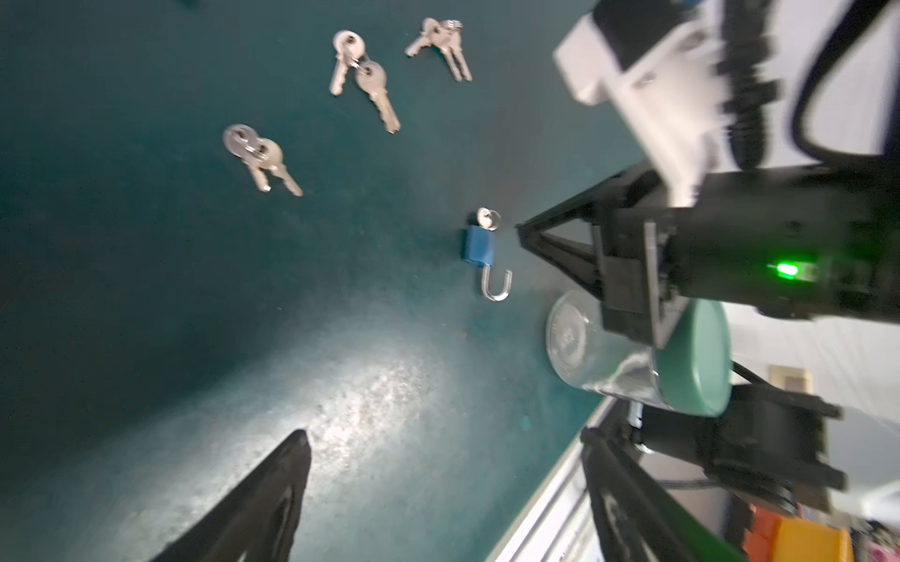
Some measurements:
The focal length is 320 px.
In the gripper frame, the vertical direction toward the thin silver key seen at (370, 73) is up.
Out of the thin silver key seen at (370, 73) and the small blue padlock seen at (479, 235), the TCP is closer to the small blue padlock.
